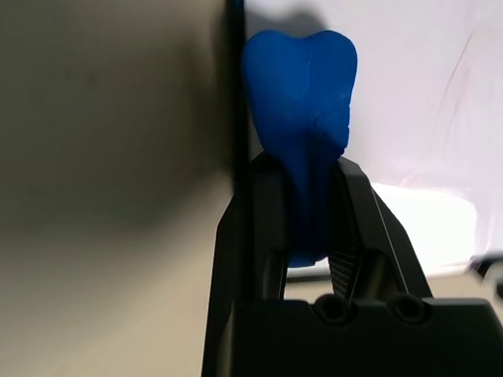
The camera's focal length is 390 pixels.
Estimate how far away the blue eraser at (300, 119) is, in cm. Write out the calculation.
Real size ≈ 6.8 cm
Edge pixels: (300, 38), (300, 265)
Size in the image = 265 - 38 = 227 px
Distance from the camera = focal length * real size / size in the image = 390 * 6.8 / 227 = 11.7 cm
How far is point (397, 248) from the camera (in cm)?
8.7
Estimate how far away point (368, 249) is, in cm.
8.5
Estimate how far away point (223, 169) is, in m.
0.15
